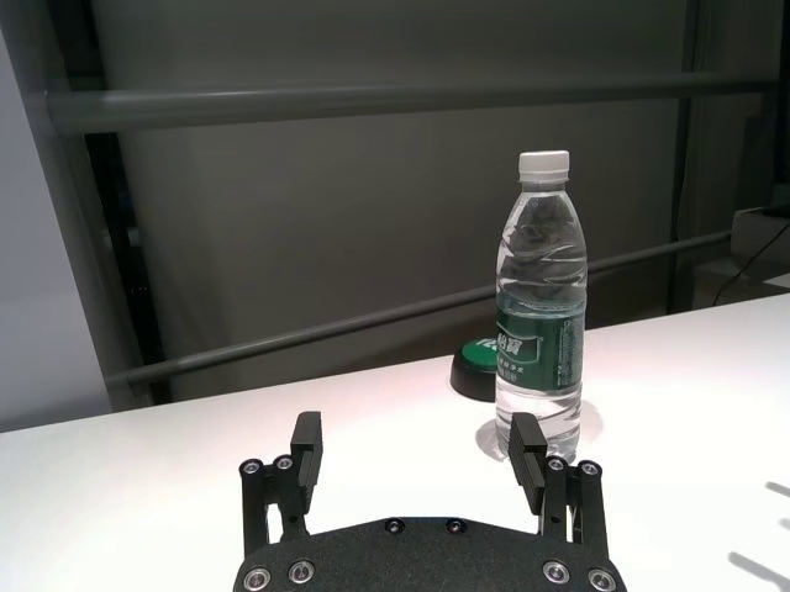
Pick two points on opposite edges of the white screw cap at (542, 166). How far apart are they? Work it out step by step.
True size: about 3.0 cm
Edges: (519, 166), (568, 166)
Size in pixels = 568 - 519 = 49 px
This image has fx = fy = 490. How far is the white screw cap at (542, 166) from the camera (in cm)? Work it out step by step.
Depth = focal length * true size / size in pixels = 490 * 3.0 / 49 = 30.0 cm
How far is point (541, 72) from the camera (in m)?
1.051
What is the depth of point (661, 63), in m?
1.179
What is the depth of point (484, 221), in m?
1.086
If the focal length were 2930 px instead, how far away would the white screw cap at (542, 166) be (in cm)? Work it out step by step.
Depth = focal length * true size / size in pixels = 2930 * 3.0 / 49 = 179.4 cm
